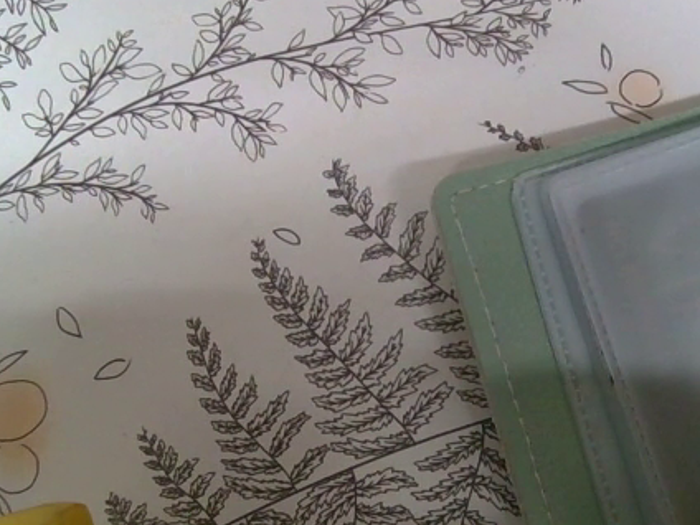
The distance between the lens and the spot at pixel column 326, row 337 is 0.112 m.
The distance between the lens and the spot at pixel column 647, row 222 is 0.096 m.
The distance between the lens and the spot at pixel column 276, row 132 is 0.121 m.
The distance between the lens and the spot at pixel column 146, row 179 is 0.123 m.
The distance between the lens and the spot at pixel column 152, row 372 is 0.115 m.
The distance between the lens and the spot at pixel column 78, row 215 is 0.124 m.
